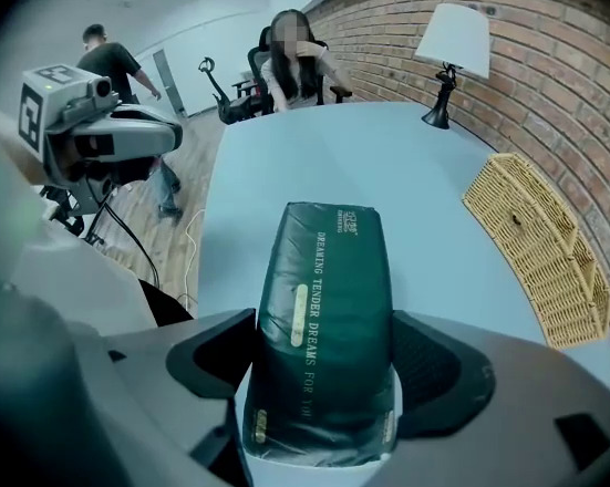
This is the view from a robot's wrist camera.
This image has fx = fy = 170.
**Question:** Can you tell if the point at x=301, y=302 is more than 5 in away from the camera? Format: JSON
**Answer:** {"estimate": false}

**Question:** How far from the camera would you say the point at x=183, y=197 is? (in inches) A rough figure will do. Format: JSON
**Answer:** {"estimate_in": 61}

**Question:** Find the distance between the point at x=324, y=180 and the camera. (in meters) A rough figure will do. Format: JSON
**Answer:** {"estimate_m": 0.26}

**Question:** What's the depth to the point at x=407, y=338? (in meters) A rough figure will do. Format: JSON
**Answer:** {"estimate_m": 0.06}

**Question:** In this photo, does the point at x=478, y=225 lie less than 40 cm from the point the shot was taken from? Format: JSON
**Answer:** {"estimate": true}

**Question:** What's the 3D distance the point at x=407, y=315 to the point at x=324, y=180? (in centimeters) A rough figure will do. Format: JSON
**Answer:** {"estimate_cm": 24}

